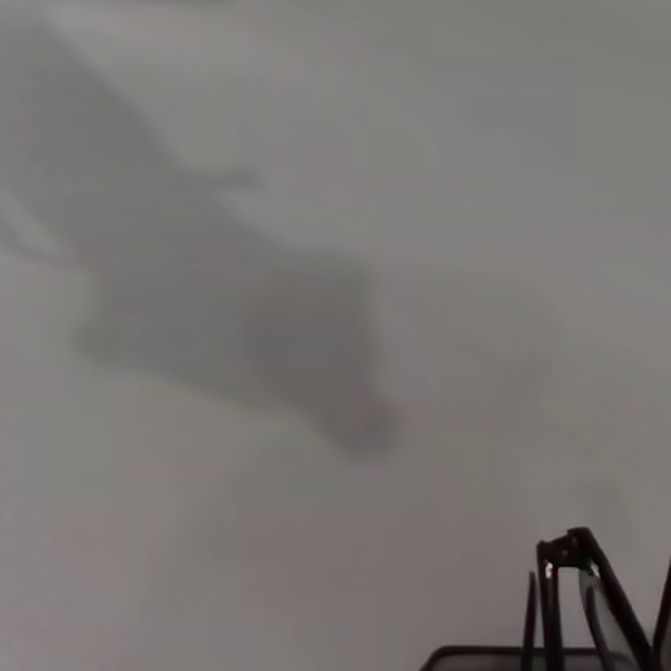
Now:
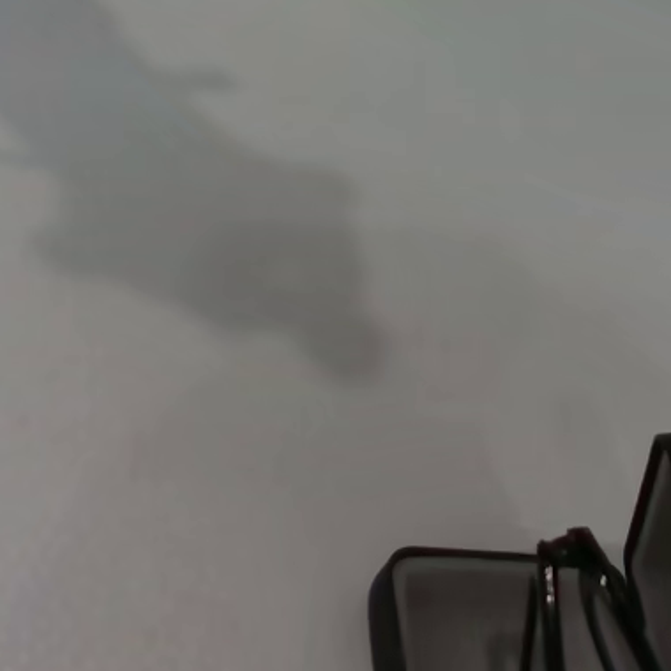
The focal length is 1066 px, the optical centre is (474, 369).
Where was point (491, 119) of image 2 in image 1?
[504, 200]
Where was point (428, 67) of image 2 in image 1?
[443, 153]
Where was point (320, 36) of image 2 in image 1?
[340, 127]
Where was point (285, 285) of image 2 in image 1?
[307, 371]
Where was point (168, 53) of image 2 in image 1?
[197, 151]
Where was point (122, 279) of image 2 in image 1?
[154, 372]
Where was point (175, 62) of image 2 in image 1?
[204, 160]
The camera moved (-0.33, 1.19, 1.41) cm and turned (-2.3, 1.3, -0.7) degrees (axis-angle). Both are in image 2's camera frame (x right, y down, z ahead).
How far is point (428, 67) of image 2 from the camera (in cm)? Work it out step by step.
Match in image 1: (443, 153)
Lens distortion: small
Corrected for the turn = (443, 153) rotated by (2.3, -1.3, 0.7) degrees = (421, 107)
Shift in y = 107 - 67 = 40 px
Pixels from centre = 107 - 369 = -262 px
Depth = (focal length · move down - pixels from centre · move ahead) / shift = (1066 · 1.19 - (-262) · 1.41) / 40 = (1268.54 - (-369.42)) / 40 = 1637.96 / 40 = 40.9 cm
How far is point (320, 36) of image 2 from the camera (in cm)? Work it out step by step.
Match in image 1: (340, 127)
Lens distortion: small
Corrected for the turn = (340, 127) rotated by (2.3, -1.3, 0.7) degrees = (317, 79)
Shift in y = 79 - 36 = 43 px
Pixels from centre = 79 - 369 = -290 px
Depth = (focal length · move down - pixels from centre · move ahead) / shift = (1066 · 1.19 - (-290) · 1.41) / 43 = (1268.54 - (-408.9)) / 43 = 1677.44 / 43 = 39.0 cm
